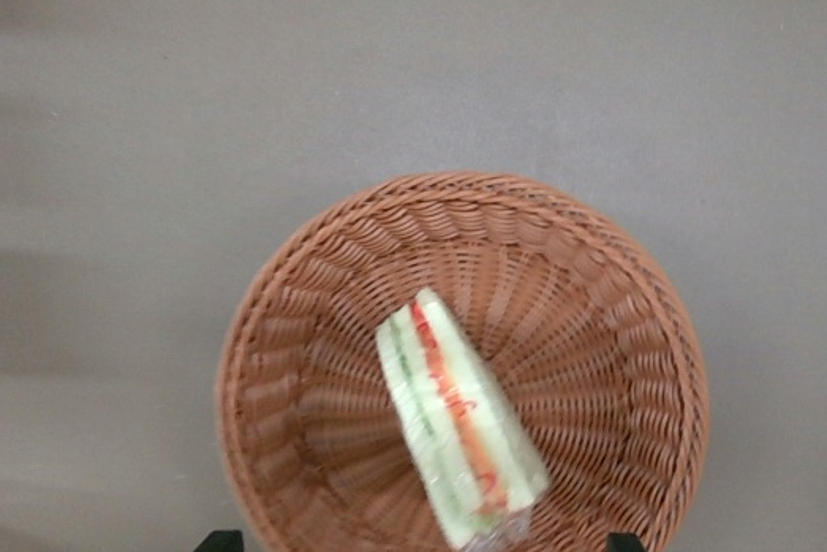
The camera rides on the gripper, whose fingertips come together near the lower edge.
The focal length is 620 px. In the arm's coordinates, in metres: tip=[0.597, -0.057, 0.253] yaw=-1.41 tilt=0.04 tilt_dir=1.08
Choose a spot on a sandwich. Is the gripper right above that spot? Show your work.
Sandwich: pixel (456, 424)
Going straight down, the gripper lands at: (461, 401)
Gap right in the image ≈ -0.003 m
Gap up in the image ≈ -0.011 m
Image right, in the arm's axes = (cos(yaw), sin(yaw)) = (cos(-1.41), sin(-1.41)) = (0.160, -0.987)
Image up, in the arm's axes = (-sin(yaw), cos(yaw)) = (0.987, 0.160)
Move = gap right * image right + gap up * image up = -0.003 * (0.160, -0.987) + (-0.011) * (0.987, 0.160) = (-0.011, 0.001) m
Target = tip + move = (0.597, -0.057) + (-0.011, 0.001) = (0.586, -0.056) m
Length of the move = sqrt((-0.011)^2 + 0.001^2) = 0.011 m
Lined up (within 0.02 m)? 0.011 < 0.02, so yes
